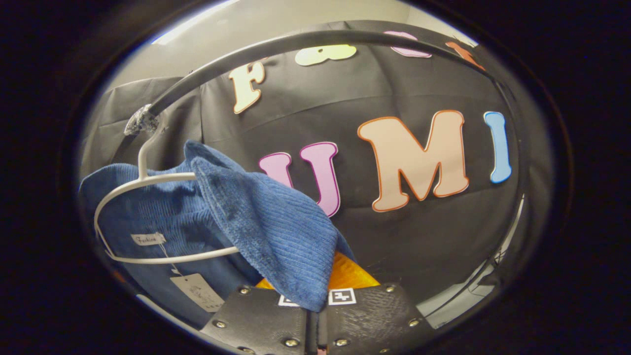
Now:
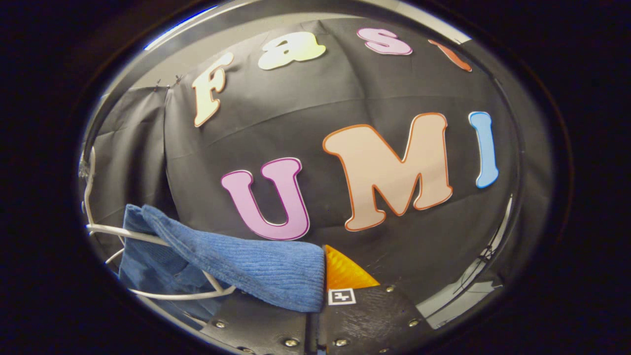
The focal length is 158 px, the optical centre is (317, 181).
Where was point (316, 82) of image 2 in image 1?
[350, 79]
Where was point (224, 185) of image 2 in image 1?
[262, 166]
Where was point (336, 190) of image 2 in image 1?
[366, 173]
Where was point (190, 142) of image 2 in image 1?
[228, 128]
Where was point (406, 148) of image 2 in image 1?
[428, 139]
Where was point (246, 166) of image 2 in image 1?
[286, 149]
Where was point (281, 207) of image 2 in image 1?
[315, 186]
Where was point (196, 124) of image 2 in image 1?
[236, 111]
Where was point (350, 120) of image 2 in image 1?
[380, 112]
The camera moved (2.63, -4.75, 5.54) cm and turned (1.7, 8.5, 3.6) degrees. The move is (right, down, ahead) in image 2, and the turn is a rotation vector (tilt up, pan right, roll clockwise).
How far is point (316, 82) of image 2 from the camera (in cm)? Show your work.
Same point in image 1: (350, 79)
Lens distortion: too large to triangulate
Depth: about 37.7 cm
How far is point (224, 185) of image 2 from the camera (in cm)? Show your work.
Same point in image 1: (262, 166)
Lens distortion: too large to triangulate
Depth: about 47.1 cm
